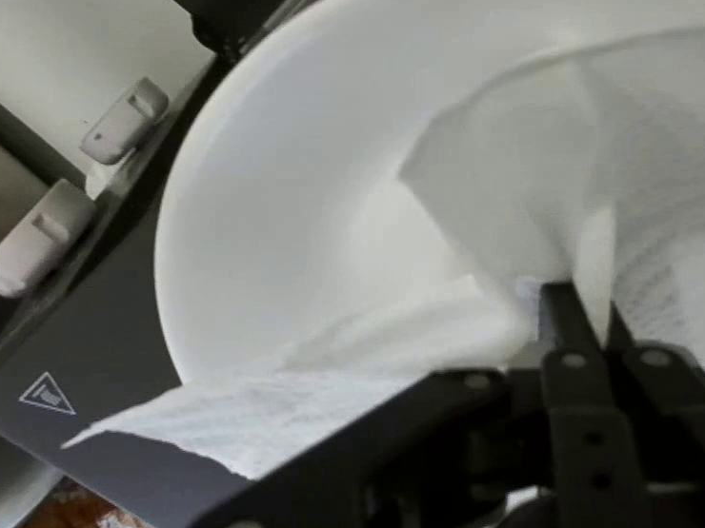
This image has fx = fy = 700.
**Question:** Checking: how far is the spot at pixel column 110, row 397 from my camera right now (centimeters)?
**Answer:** About 21 centimeters

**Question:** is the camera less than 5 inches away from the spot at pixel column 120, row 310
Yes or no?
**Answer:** No

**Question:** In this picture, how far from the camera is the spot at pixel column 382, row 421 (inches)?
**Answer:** About 4 inches

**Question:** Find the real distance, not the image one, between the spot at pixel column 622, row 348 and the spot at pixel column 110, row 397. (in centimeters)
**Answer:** About 15 centimeters

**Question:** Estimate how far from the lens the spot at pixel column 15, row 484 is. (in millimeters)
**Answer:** About 327 millimeters

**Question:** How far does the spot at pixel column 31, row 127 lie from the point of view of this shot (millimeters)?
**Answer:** About 407 millimeters

